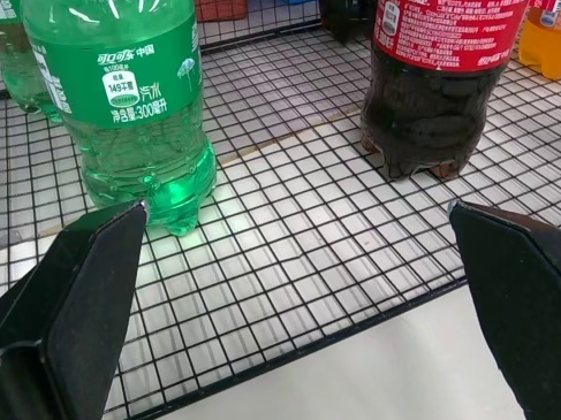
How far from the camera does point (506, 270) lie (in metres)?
0.083

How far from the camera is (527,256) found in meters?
0.077

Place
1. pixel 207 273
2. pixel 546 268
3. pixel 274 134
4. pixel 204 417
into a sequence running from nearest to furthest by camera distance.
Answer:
pixel 546 268 → pixel 204 417 → pixel 207 273 → pixel 274 134

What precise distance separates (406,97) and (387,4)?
4.2cm

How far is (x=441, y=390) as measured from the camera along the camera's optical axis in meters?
0.164

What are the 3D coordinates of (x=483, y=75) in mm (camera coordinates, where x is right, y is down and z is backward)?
(89, -60, -201)

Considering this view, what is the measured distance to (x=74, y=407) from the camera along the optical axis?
64mm

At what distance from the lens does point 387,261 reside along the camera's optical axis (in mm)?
205

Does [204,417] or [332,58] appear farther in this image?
[332,58]

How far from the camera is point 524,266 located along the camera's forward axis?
77mm

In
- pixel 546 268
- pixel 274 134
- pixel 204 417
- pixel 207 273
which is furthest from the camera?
pixel 274 134

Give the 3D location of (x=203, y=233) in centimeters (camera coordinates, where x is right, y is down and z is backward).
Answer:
(-3.7, 1.1, -21.9)

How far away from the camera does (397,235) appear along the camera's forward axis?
21.6 cm

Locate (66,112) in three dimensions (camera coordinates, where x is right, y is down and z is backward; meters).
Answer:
(-0.082, -0.038, -0.169)

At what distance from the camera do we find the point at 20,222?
22.6cm

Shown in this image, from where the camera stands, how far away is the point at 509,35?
0.626ft

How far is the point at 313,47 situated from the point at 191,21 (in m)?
0.223

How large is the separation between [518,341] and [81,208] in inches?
8.32

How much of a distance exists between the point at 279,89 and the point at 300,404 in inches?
8.67

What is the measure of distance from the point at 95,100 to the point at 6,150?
0.150 metres

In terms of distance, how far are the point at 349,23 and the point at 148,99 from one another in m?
0.232

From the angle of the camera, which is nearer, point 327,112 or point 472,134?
point 472,134
